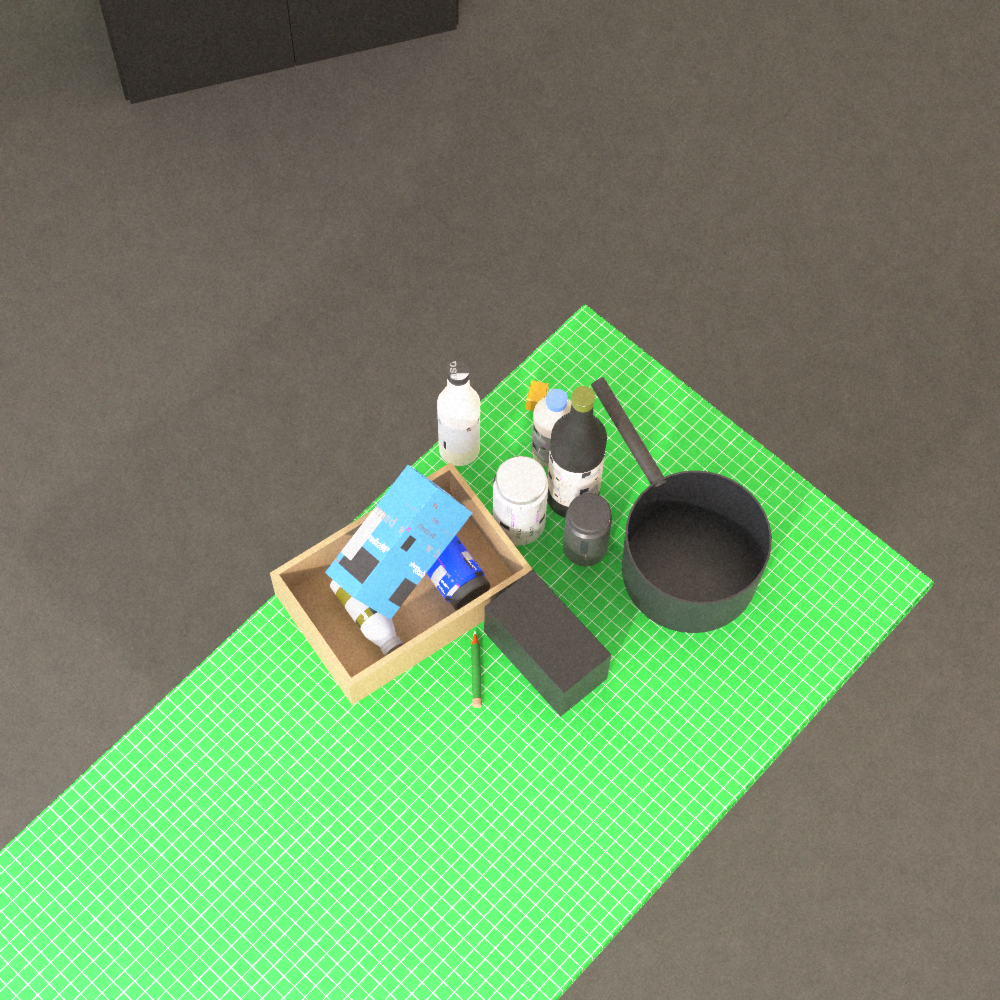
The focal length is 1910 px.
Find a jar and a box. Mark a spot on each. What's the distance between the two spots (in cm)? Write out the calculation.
Jar: at (587, 529), depth ≈ 260.5 cm
Box: at (546, 642), depth ≈ 255.9 cm
Difference in the image plane ≈ 16.1 cm
Depth difference = 260.5 − 255.9 = 4.6 cm
Straight-line distance = √(difference in the image plane² + depth difference²) = √(16.1² + 4.6²) = 16.7 cm
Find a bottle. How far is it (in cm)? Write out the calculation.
Position in the image: (576, 453)
Edge pixels: (550, 449), (604, 454)
Apparent span = √((604 − 550)² + (454 − 449)²) = 54 px
Real span ≈ 7.3 cm
Distance = focal length × real span / apparent span = 1910 × 7.3 / 54 = 258.2 cm
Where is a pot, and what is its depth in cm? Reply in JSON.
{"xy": [689, 540], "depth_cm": 272.7}
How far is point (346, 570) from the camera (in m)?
2.55
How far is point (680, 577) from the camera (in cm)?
270.3
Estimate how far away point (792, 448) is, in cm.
383.0
